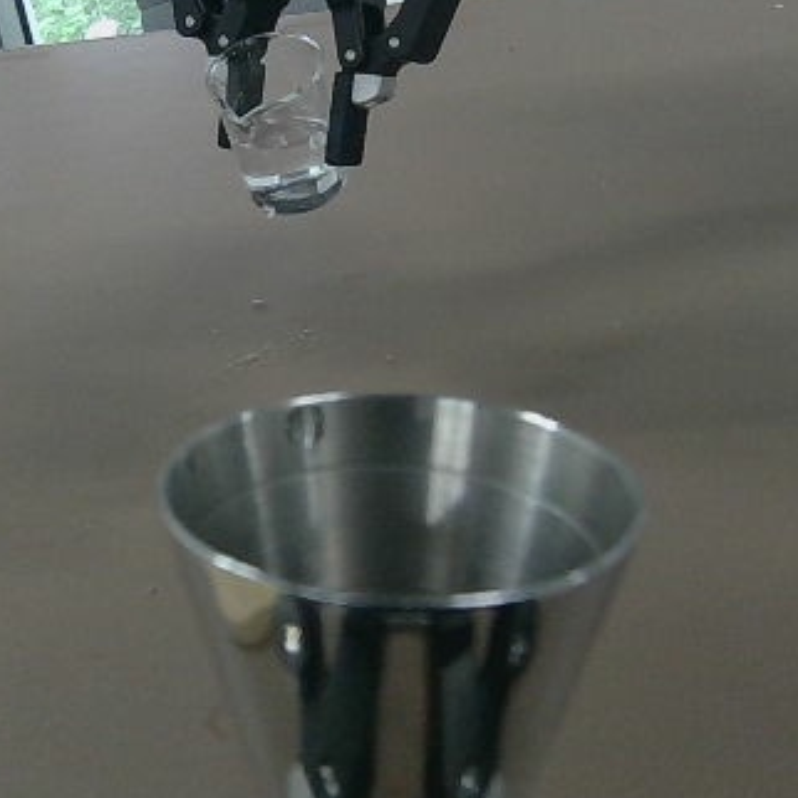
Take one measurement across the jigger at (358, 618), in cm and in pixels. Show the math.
Actual span ≈ 3.9 cm
Edge pixels: (199, 618), (603, 618)
Apparent span = 603 - 199 = 404 px
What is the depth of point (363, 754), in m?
0.110
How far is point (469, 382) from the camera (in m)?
0.547
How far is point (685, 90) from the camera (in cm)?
82.6
